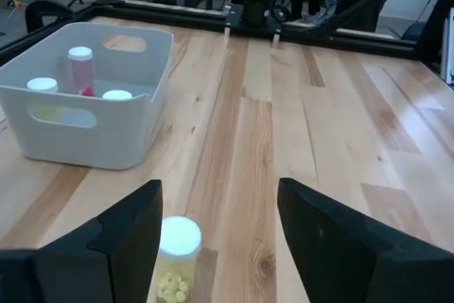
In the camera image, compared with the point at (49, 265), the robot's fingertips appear higher.
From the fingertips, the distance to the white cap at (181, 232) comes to 8.3 cm.
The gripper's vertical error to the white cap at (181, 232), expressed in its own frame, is 5.9 cm down.
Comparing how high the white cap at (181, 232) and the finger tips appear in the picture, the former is lower.
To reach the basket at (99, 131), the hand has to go left.
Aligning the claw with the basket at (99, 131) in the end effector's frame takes 9.5 cm left and 3.0 cm down.
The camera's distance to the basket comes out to 27.0 cm.
